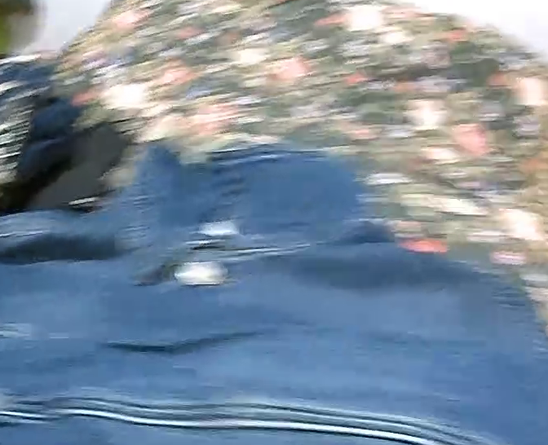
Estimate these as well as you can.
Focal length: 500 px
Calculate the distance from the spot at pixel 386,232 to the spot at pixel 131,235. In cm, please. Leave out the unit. 17.2
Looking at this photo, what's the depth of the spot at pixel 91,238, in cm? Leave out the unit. 35.3
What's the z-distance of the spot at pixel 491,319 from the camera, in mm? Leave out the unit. 259
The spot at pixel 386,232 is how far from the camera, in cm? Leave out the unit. 30.4
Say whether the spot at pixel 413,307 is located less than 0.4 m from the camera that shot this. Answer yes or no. yes
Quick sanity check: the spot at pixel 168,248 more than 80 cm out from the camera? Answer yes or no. no
